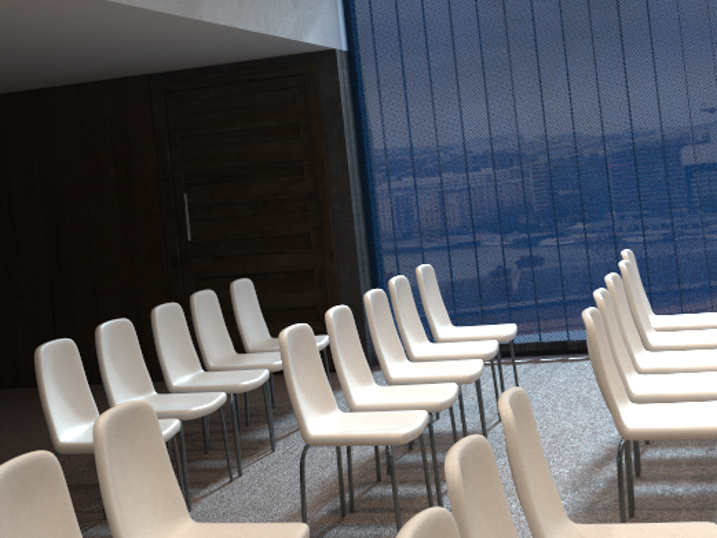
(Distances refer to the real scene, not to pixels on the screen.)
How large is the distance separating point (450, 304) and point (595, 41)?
2.25 m

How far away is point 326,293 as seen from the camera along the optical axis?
9.33 meters

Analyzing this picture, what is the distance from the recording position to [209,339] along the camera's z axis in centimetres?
739

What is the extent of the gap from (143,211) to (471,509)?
23.2 ft

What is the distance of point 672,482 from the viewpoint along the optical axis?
565cm

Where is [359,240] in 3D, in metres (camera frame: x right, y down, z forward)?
(0.01, -0.23, 9.29)

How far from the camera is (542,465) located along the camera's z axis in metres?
3.58

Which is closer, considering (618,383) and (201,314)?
(618,383)

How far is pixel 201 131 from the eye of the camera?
9466 mm

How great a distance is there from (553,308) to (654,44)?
206 centimetres

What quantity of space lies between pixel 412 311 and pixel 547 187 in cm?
228

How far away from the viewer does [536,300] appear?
908cm

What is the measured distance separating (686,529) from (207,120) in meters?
6.58

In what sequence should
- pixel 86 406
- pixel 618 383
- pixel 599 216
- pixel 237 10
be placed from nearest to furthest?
pixel 618 383 → pixel 86 406 → pixel 237 10 → pixel 599 216

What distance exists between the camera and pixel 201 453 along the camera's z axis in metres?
7.11

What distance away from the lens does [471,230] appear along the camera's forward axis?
9.19 metres

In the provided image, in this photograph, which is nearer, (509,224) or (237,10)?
(237,10)

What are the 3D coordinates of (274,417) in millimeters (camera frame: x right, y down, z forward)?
(-545, 945, 7917)

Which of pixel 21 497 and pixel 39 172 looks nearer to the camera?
pixel 21 497

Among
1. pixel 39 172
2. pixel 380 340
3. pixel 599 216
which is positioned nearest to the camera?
pixel 380 340

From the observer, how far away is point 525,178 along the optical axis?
9.00m

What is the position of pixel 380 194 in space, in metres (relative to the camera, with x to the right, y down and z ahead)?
(0.17, -0.58, 9.34)

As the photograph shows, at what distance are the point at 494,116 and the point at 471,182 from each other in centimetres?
53
